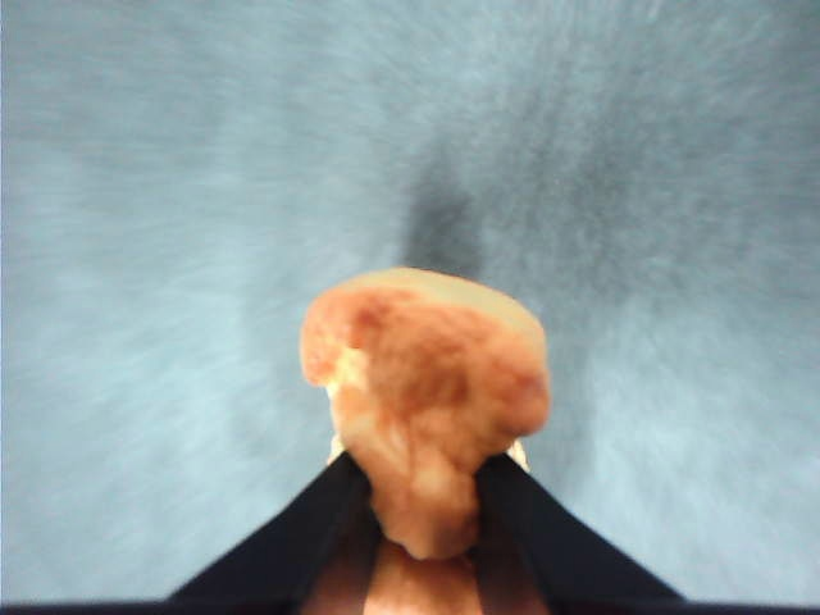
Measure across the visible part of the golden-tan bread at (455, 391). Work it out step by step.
Actual size ≈ 3.8 cm
Endpoints: (345, 446), (544, 347)
Size in the image = √((544 − 345)² + (446 − 347)²) = 222 px
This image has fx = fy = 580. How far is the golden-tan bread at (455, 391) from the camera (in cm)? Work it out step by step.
Depth = focal length × actual size / size in the image = 580 × 3.8 / 222 = 9.9 cm
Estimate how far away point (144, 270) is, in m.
0.175
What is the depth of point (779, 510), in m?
0.148
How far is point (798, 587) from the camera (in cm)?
15.1
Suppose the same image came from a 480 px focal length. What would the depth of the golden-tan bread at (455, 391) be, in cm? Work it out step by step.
Depth = focal length × actual size / size in the image = 480 × 3.8 / 222 = 8.2 cm
